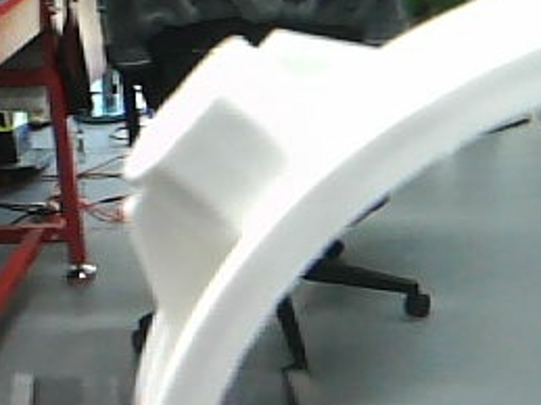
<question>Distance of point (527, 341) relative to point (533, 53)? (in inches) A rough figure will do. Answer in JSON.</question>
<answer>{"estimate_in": 87}</answer>
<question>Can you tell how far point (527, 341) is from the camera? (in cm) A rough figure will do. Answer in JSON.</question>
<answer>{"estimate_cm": 222}</answer>
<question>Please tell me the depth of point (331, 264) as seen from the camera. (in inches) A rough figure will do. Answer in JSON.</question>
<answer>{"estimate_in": 91}</answer>
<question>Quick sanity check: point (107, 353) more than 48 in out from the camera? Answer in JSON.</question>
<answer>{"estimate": true}</answer>
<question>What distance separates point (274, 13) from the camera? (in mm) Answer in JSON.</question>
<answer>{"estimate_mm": 2281}</answer>
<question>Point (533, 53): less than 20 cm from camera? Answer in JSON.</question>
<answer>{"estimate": true}</answer>
